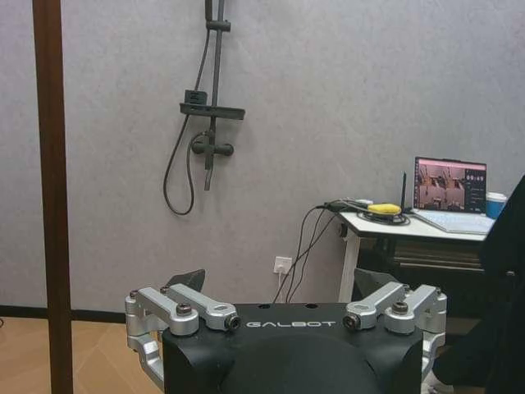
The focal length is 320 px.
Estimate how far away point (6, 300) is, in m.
1.601
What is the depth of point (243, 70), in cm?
144.5
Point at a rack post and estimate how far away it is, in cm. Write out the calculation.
Location: (49, 198)
Opposite edges: (42, 197), (66, 196)
Apparent span = √((66 − 42)² + (197 − 196)²) = 24 px
Actual span ≈ 5.2 cm
Distance from the camera = focal length × actual span ÷ apparent span = 320 × 5.2 ÷ 24 = 69.3 cm
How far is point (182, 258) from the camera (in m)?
1.595
